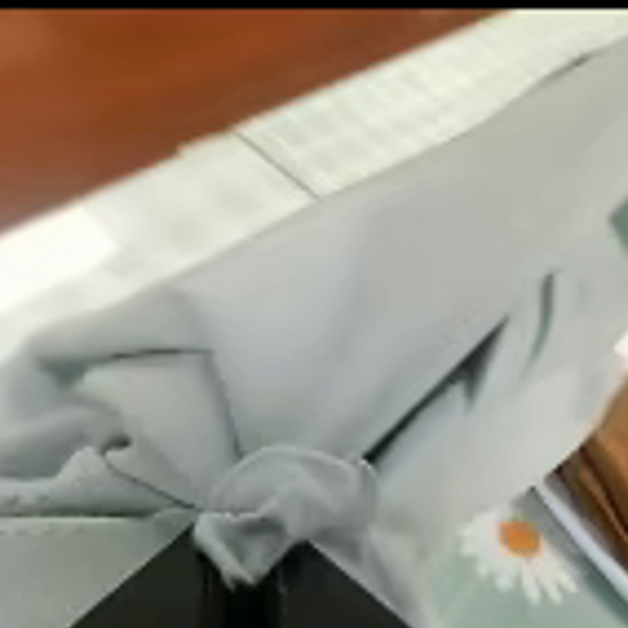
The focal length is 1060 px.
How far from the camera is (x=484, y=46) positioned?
1401mm

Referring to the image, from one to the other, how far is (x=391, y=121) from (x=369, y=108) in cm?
3.0

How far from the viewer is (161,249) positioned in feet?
3.125

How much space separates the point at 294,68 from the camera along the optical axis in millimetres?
1224

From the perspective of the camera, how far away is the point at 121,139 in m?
1.038

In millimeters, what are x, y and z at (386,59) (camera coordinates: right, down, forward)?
(86, -302, 1300)

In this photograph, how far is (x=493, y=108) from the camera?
4.283ft

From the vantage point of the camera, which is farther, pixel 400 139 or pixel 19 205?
pixel 400 139

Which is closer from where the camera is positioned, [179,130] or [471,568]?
[471,568]

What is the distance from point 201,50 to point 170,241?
25.6 centimetres

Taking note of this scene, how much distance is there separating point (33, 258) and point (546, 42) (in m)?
0.849

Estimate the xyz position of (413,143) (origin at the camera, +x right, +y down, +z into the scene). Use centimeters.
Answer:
(11.0, -18.8, 120.2)

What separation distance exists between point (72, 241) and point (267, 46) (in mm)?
395

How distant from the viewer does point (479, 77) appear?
134.4 cm

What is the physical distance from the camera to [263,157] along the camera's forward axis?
3.605 ft

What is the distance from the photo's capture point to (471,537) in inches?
33.50

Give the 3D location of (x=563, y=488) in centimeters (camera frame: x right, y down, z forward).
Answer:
(20.5, 14.4, 87.6)

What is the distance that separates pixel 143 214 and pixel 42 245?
0.109 metres

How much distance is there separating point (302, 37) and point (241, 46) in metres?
0.132

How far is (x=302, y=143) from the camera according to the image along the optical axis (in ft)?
3.725

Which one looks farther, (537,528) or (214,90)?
(214,90)
